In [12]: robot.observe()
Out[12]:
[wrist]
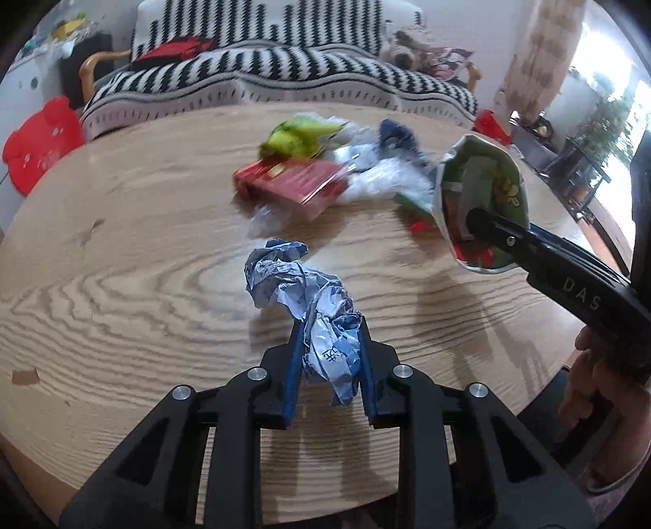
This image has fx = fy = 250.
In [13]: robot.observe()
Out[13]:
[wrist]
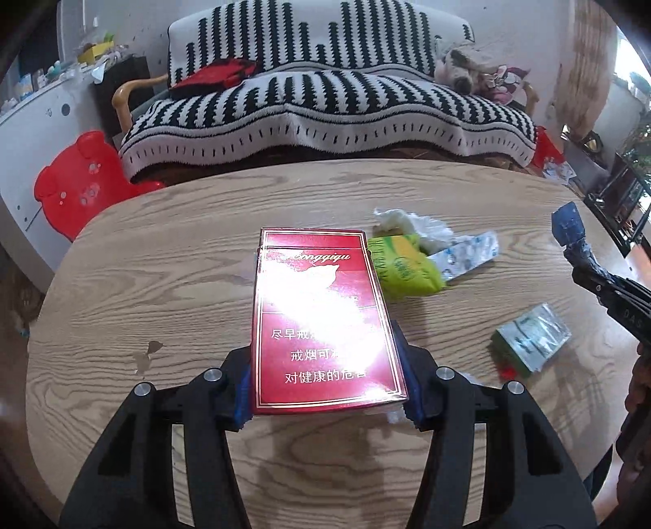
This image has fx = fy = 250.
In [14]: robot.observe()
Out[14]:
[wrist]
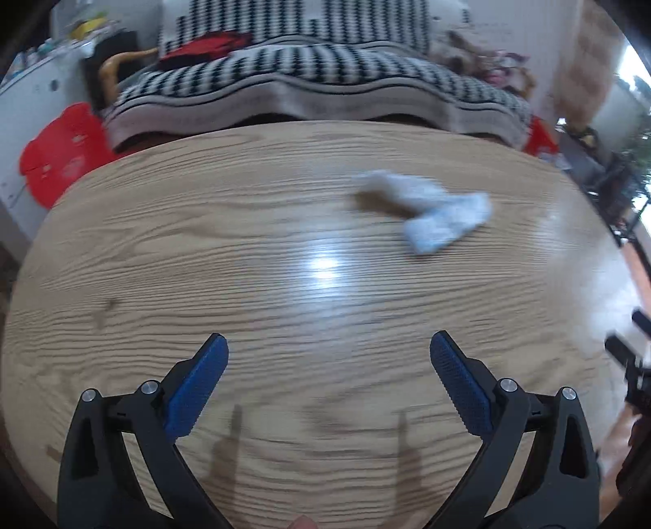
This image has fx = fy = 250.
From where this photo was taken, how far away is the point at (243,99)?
22.6 inches
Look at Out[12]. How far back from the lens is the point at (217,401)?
2.6 inches
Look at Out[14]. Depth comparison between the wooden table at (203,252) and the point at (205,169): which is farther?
The point at (205,169)
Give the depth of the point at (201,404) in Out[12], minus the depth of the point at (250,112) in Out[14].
-21.5 inches
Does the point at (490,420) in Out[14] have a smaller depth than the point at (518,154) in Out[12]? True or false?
True
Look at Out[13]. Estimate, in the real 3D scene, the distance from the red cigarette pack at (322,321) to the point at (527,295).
10.6 inches
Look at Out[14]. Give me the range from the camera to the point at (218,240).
8.3 inches
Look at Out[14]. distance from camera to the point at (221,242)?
8.3 inches
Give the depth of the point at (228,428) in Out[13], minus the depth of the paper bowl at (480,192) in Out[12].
-3.0 inches
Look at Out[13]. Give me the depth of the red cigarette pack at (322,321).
3.9 inches
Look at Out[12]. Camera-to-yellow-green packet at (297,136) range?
8.9 inches
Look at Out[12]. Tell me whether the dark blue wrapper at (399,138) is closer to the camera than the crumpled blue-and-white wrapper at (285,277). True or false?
False
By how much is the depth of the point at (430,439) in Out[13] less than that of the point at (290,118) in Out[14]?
19.2 inches
